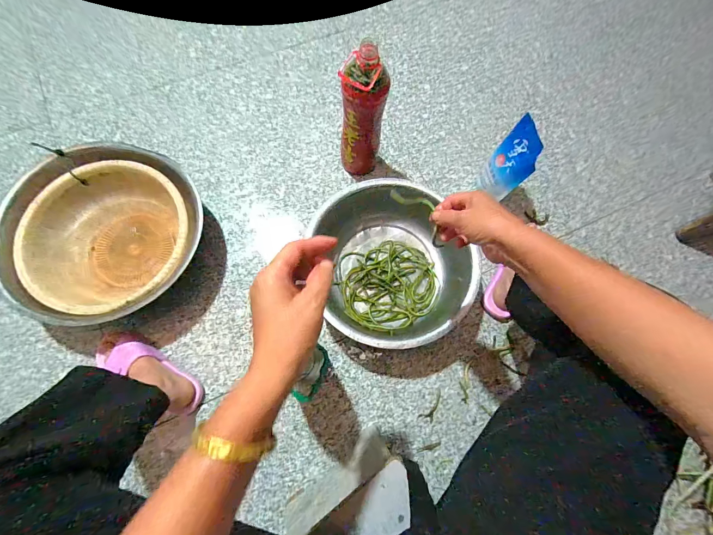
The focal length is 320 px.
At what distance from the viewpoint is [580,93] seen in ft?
2.955

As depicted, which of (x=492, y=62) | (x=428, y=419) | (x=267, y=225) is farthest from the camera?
(x=492, y=62)

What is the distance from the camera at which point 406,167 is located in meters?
0.812

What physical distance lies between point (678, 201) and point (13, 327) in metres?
1.552

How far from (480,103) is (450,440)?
84.2 centimetres

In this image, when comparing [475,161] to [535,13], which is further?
[535,13]

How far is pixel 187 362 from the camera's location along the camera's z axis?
2.161ft

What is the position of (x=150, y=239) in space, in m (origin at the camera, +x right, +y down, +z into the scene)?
(-0.460, -0.062, 0.717)

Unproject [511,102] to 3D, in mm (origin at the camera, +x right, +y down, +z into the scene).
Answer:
(426, -454, 884)

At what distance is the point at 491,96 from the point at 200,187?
2.650ft

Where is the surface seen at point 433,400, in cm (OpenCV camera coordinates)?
(15.7, 27.1, 65.3)

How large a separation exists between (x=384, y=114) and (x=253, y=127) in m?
0.345

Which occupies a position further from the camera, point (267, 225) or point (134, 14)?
point (134, 14)

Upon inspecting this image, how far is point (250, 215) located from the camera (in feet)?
2.460

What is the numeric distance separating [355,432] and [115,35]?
1.172m

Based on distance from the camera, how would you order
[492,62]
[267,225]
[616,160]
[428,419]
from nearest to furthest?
1. [428,419]
2. [267,225]
3. [616,160]
4. [492,62]

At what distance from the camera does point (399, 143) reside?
32.71 inches

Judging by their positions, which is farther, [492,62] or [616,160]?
[492,62]

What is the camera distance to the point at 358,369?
2.183 ft

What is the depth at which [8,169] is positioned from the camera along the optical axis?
77.1 centimetres

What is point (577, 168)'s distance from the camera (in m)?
0.818

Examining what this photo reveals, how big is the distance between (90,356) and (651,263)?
125.2 cm

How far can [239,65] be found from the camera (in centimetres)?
87.8
